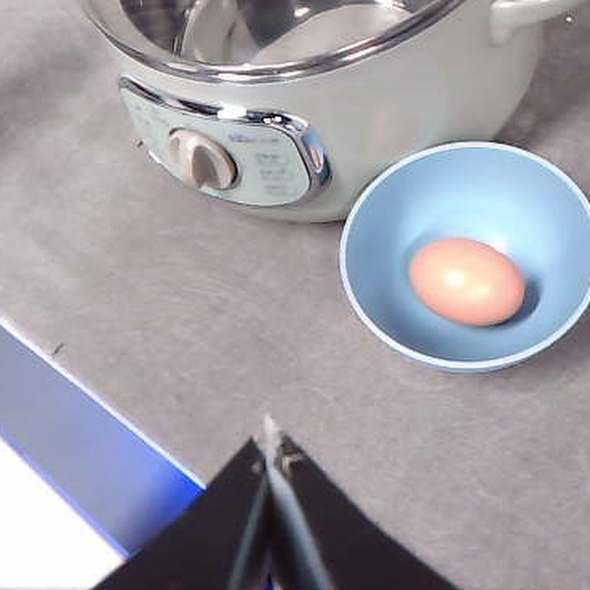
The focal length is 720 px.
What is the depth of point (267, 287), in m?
0.431
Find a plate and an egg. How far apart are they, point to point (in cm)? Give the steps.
Plate: at (547, 227), depth ≈ 36.7 cm
Egg: at (467, 279), depth ≈ 35.5 cm
Difference in the image plane ≈ 5.1 cm
Depth difference = 36.7 - 35.5 = 1.2 cm
Distance = √(difference in the image plane² + depth difference²) = √(5.1² + 1.2²) = 5.2 cm
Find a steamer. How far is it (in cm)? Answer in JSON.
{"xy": [387, 93], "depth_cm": 33.0}
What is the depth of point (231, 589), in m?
0.085
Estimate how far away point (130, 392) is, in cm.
42.2
